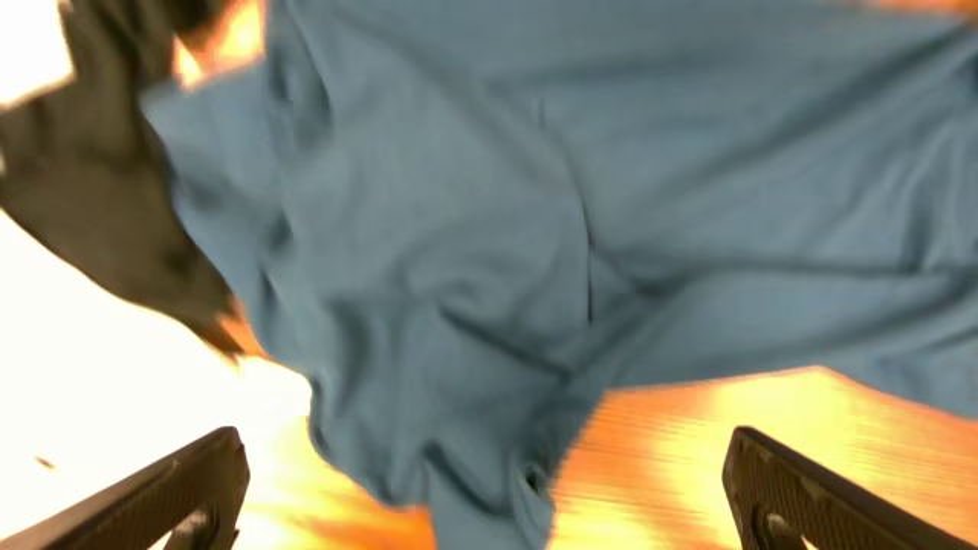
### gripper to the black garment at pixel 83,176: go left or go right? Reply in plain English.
Going by the photo, left.

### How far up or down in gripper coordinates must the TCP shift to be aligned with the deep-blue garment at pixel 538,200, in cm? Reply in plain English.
It's 3.5 cm down in the gripper's frame.

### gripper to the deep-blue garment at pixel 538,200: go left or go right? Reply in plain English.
Going by the photo, right.

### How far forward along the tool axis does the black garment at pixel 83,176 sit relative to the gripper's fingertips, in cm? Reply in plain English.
Approximately 19.3 cm.

